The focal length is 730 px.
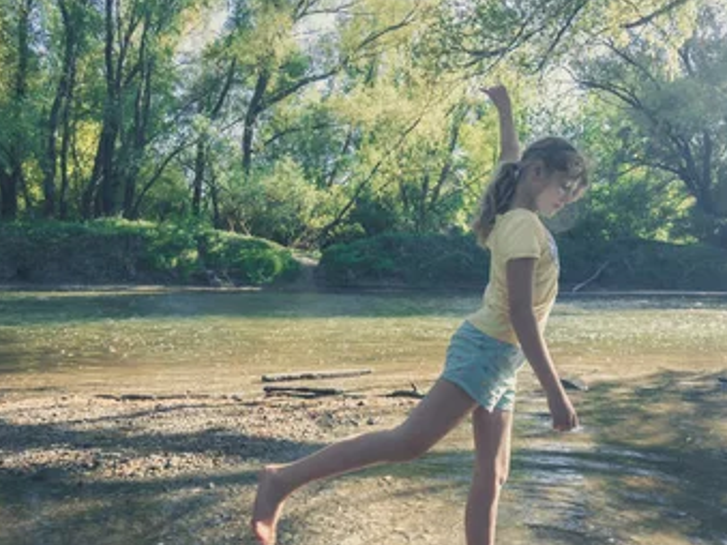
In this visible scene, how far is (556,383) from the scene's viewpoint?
269 centimetres

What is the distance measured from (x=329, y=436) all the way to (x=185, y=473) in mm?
1367

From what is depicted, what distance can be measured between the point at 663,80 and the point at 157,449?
3108 cm

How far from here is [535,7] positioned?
33.2 feet

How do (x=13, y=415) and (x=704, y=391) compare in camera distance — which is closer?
(x=13, y=415)

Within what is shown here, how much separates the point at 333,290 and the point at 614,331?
14.7 meters

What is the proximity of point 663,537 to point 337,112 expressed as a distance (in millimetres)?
29655

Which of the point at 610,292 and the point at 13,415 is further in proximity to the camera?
the point at 610,292

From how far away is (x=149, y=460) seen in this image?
206 inches

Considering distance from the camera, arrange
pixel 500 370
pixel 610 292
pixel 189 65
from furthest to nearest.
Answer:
1. pixel 189 65
2. pixel 610 292
3. pixel 500 370

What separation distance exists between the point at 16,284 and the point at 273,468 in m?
26.0

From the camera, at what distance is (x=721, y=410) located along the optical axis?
6.96m

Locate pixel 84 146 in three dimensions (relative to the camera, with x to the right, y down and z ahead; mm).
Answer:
(-15151, -6886, 42922)

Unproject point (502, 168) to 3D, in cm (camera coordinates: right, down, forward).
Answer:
(60, -44, 309)

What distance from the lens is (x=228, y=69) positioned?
3437 centimetres

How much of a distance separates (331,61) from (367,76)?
1.80 m

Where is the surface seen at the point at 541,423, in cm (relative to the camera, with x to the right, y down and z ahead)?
(159, 135, 636)

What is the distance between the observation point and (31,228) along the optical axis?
28.8 metres

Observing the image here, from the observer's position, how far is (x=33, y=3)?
32020 millimetres

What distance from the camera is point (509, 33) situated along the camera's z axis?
10453 millimetres

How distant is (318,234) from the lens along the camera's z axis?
3526cm

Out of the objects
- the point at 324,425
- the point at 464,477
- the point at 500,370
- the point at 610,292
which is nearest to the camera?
the point at 500,370

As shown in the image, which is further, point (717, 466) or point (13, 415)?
point (13, 415)
